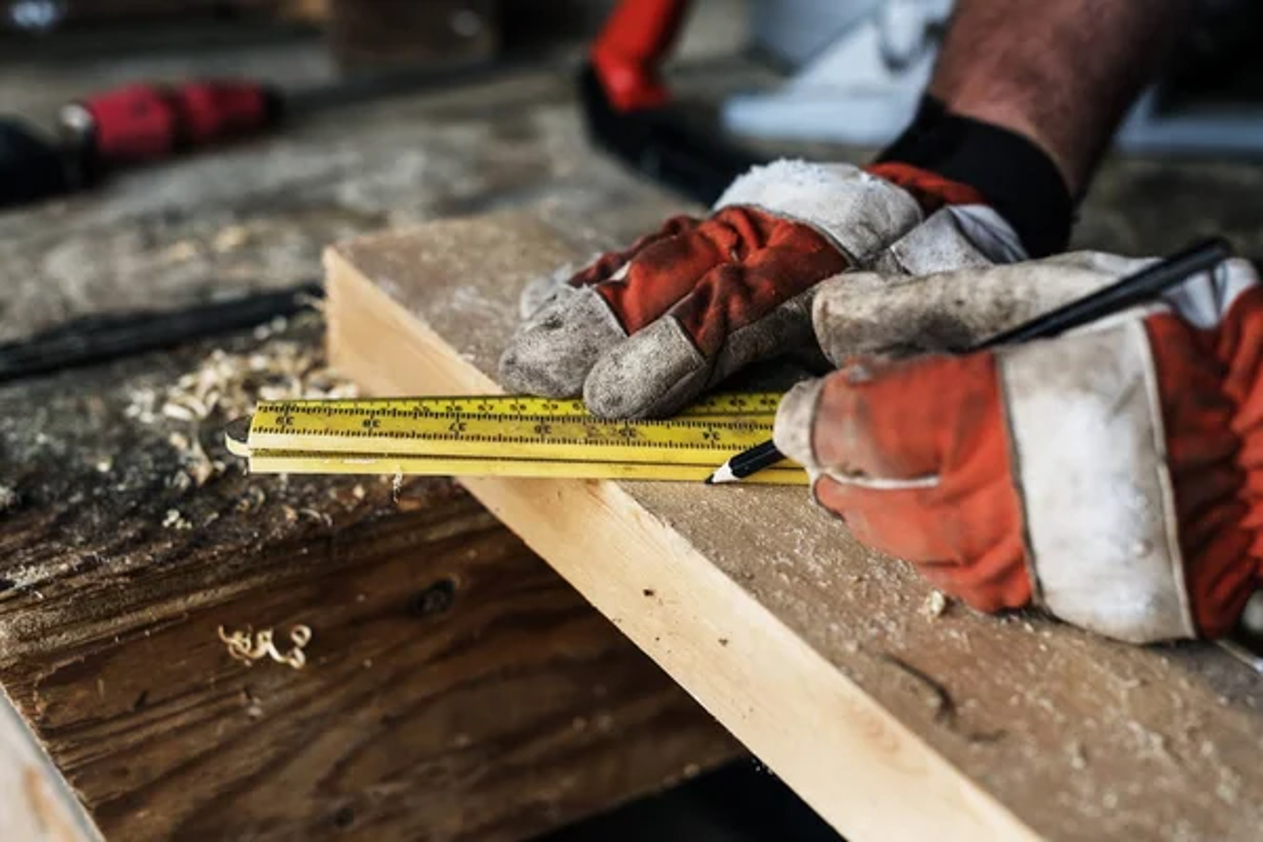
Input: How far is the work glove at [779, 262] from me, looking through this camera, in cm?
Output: It's 61.6 centimeters away.
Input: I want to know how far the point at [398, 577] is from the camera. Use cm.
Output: Its depth is about 70.1 centimeters.
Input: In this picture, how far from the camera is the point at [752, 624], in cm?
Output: About 55.2 centimeters from the camera.
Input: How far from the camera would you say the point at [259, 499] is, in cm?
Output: About 67.6 centimeters from the camera.
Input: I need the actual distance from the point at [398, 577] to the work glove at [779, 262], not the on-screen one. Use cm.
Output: I get 18.6 centimeters.
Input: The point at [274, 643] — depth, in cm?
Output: 68.4 centimeters.
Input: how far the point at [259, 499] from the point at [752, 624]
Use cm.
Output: approx 20.4 centimeters
